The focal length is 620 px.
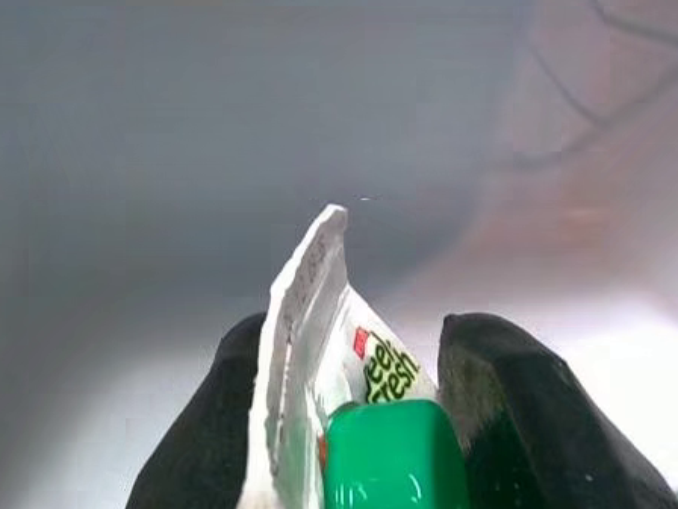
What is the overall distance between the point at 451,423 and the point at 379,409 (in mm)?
10

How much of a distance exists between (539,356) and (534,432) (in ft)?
0.035

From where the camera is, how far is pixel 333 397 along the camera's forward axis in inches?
3.43

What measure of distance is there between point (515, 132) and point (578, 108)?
0.124 ft

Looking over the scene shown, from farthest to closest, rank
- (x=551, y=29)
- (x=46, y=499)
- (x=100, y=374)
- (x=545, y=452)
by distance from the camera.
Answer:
(x=551, y=29) → (x=100, y=374) → (x=46, y=499) → (x=545, y=452)

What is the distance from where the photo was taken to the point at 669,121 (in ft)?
1.093

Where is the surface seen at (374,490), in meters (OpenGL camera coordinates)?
(0.004, -0.027, -0.069)

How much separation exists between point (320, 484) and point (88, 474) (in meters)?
0.170

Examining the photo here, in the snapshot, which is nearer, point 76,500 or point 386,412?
point 386,412

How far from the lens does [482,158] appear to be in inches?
13.81

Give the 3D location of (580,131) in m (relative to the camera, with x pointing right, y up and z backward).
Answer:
(0.138, 0.070, -0.356)

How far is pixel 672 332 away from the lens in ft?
1.061

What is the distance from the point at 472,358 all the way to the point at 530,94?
0.292m

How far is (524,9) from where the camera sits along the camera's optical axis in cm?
30.7

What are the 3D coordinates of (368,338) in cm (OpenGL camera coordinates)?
(0.5, -1.4, -10.1)

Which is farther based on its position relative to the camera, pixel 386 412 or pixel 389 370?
pixel 389 370

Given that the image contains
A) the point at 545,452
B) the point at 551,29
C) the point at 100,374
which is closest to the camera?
the point at 545,452

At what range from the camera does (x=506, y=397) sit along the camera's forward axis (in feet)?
0.222

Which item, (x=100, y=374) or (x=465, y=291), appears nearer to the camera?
(x=100, y=374)

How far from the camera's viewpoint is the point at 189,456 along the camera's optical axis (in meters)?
0.062

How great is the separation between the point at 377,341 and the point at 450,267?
250mm

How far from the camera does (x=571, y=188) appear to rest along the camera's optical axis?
37.2 cm

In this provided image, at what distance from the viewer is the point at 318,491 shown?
70 mm
